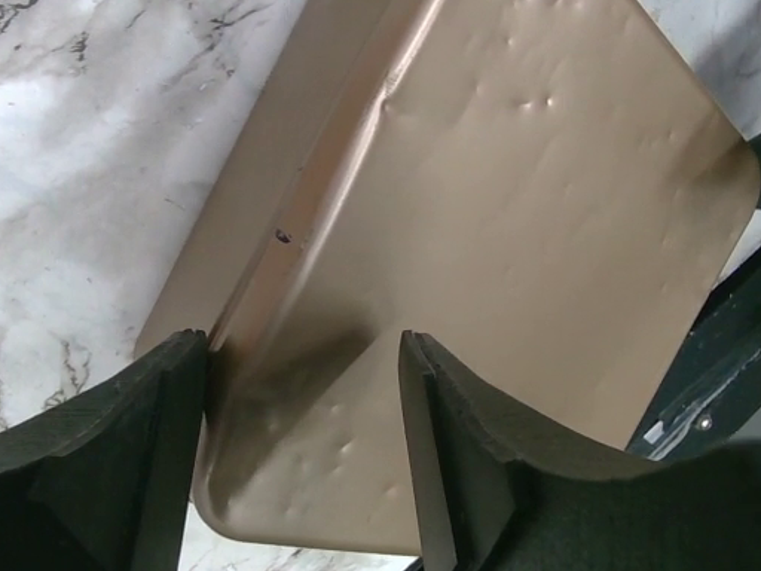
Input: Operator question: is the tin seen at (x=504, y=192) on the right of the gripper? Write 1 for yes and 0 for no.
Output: 1
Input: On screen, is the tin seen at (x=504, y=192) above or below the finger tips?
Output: Above.
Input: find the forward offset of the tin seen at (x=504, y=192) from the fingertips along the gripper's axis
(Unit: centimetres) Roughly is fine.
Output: 4 centimetres.
